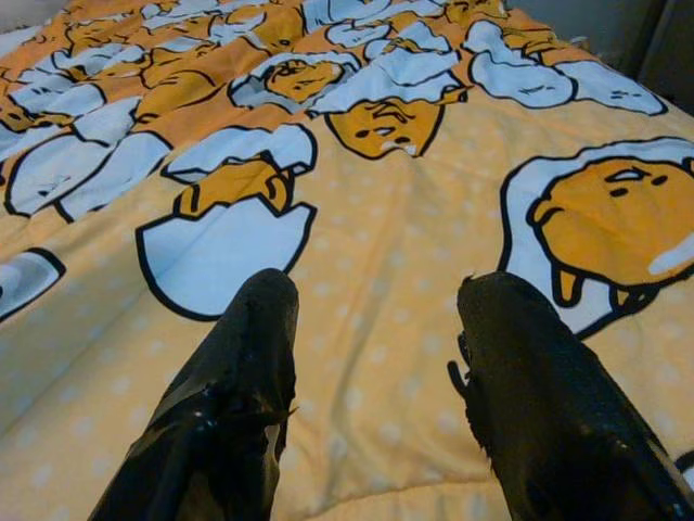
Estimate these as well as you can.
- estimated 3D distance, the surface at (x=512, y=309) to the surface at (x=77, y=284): 31.6 centimetres
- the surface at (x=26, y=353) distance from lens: 27.1 centimetres
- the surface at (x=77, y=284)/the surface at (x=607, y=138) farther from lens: the surface at (x=607, y=138)
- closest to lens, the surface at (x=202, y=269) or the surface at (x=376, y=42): the surface at (x=202, y=269)
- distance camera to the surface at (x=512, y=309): 8.2 centimetres
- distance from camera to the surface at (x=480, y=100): 44.8 centimetres
